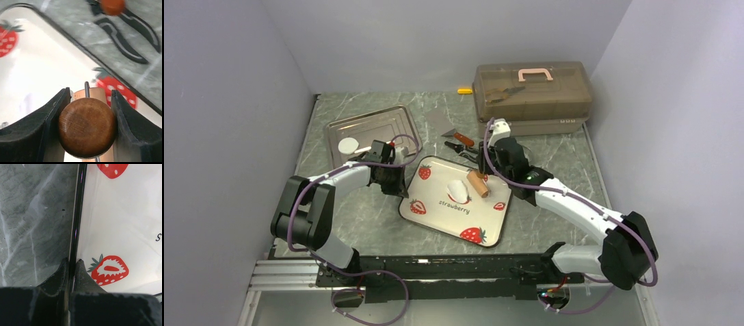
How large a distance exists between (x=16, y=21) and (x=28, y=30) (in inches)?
1.01

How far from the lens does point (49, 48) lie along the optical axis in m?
0.327

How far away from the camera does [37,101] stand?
319mm

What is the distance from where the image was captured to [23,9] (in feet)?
1.122

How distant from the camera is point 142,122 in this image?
8.7 centimetres

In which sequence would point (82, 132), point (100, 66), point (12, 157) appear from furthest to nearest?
point (100, 66) > point (82, 132) > point (12, 157)

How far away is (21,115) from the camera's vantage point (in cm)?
32.0

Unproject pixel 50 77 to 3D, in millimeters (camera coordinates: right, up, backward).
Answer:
(-44, 6, -321)

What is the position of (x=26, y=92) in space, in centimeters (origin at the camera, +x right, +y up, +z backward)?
(-8.0, -1.7, -32.5)

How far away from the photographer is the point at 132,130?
7.8cm

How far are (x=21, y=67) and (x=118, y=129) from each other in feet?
0.865

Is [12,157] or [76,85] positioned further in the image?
[76,85]

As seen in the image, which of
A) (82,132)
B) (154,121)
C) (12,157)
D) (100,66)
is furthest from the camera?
(100,66)

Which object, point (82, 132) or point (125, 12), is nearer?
point (82, 132)

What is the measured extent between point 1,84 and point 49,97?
0.081 m

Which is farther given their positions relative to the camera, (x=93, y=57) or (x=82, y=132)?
(x=93, y=57)

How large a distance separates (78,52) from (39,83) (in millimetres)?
74

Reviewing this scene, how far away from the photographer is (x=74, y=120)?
0.340ft

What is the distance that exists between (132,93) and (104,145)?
0.650 ft

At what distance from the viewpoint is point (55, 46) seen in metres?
0.325

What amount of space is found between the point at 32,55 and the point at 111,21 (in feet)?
0.429

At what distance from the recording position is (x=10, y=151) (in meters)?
0.054

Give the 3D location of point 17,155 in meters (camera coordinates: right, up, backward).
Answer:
(-0.017, -0.020, -0.059)
